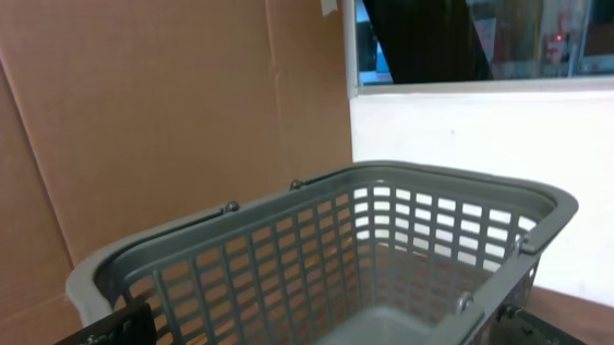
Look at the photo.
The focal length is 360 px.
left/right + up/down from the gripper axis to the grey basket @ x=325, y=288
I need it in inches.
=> 0.3in right and 11.1in down.
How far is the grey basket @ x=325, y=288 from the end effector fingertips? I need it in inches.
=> About 17.5in.
